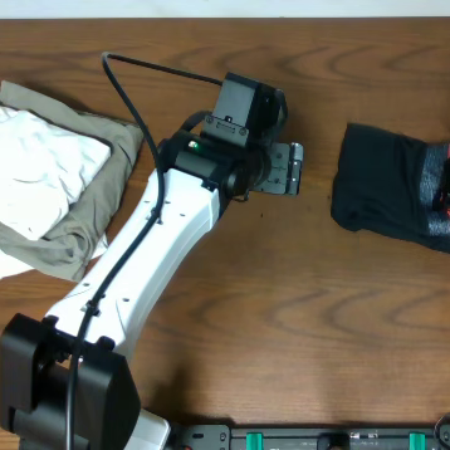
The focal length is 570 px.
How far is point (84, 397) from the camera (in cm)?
41.5
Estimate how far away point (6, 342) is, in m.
0.416
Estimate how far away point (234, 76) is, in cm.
58.5
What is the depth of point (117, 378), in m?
0.417
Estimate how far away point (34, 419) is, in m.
0.446
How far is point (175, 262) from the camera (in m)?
0.513
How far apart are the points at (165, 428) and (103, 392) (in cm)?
29.5
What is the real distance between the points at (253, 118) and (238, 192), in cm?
8.7
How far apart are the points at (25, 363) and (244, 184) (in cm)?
26.6
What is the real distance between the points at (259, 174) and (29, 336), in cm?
33.1
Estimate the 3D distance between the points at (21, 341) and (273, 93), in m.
0.349
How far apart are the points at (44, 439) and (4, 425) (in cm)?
3.7
